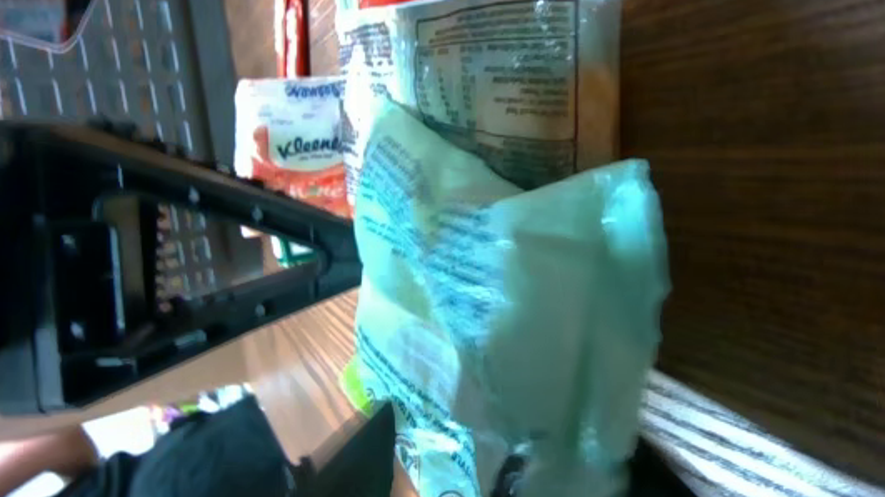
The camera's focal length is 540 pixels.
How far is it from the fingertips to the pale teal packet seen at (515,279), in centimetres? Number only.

3.0

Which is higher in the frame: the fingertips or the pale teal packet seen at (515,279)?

the pale teal packet seen at (515,279)

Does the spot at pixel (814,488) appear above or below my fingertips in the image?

below

